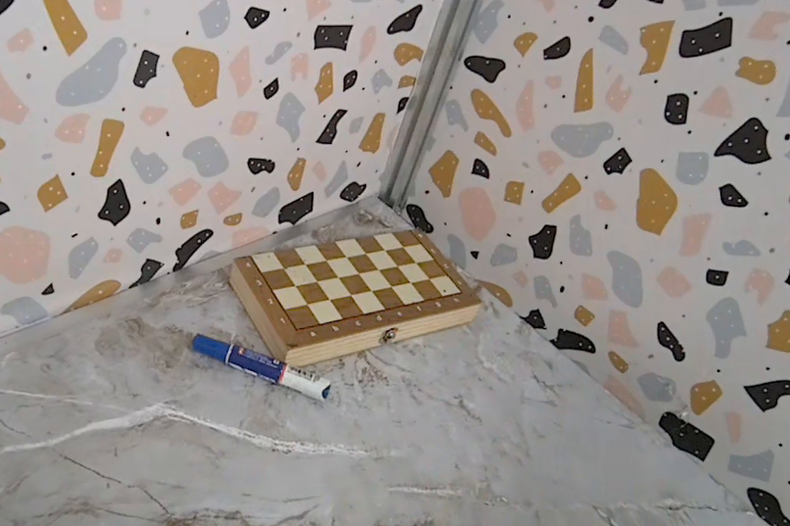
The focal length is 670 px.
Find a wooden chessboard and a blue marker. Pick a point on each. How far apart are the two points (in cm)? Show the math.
Wooden chessboard: pixel (345, 296), depth ≈ 66.4 cm
Blue marker: pixel (232, 354), depth ≈ 59.8 cm
Offset across the image ≈ 11.7 cm
Depth offset = 66.4 - 59.8 = 6.6 cm
Distance = √(offset across the image² + depth offset²) = √(11.7² + 6.6²) = 13.4 cm
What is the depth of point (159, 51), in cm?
53.1
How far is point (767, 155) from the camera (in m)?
0.611
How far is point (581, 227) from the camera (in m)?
0.747
